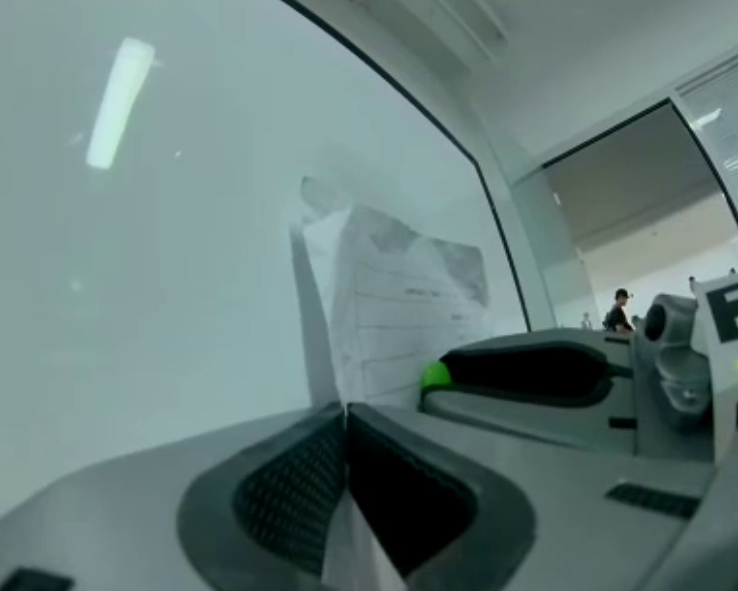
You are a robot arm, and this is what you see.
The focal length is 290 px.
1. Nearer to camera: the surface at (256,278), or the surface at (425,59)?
the surface at (256,278)
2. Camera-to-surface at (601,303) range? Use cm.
210.2 cm
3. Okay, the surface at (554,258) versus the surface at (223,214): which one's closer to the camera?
the surface at (223,214)
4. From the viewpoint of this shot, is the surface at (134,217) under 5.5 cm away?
no
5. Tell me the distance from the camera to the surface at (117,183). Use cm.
7.3 cm
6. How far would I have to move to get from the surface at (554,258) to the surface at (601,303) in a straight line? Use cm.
160.0 cm
